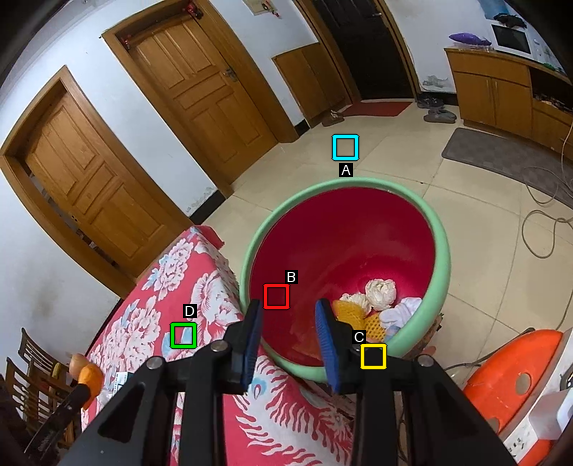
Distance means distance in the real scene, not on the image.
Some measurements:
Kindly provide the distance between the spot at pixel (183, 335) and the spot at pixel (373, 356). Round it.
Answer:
My estimate is 24 cm.
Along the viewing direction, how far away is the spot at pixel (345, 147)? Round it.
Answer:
About 149 cm.
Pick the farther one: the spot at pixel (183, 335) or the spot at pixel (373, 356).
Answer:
The spot at pixel (183, 335) is more distant.
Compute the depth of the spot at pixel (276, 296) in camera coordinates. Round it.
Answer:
About 32 cm from the camera.
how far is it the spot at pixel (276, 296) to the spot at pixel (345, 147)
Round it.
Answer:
Estimated: 151 cm.
